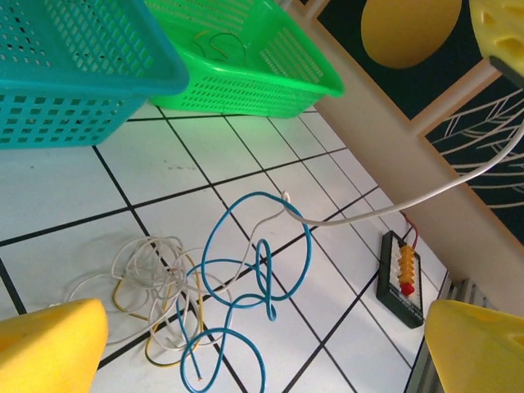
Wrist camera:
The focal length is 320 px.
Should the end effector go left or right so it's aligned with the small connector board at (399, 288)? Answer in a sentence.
Measured against the claw, the small connector board lies right.
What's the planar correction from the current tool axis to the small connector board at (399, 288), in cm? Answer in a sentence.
Move the gripper 18.0 centimeters to the right and 22.4 centimeters down.
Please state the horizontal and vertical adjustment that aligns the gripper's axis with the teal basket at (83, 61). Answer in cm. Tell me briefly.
Shift 17.7 centimeters to the left and 5.2 centimeters up.
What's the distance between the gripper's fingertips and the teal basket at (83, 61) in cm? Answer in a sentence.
The teal basket at (83, 61) sits 32.8 centimeters from the gripper's fingertips.
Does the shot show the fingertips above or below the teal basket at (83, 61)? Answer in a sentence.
The fingertips appear below the teal basket at (83, 61) in the shot.
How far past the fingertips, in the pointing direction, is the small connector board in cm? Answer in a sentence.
The small connector board lies ahead of the gripper tips, along the gripper axis, by 26.1 centimeters.
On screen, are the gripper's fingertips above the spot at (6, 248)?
No.
